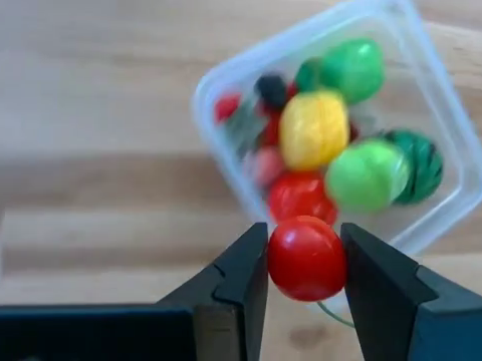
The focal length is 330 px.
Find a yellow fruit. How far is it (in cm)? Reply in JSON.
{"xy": [314, 124], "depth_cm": 22.0}
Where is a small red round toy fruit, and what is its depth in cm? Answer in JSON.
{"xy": [305, 252], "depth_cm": 9.3}
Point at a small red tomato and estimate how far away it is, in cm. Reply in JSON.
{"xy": [299, 199], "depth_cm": 22.6}
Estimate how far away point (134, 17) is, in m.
0.26
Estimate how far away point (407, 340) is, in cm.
6.2
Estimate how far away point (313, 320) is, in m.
0.29
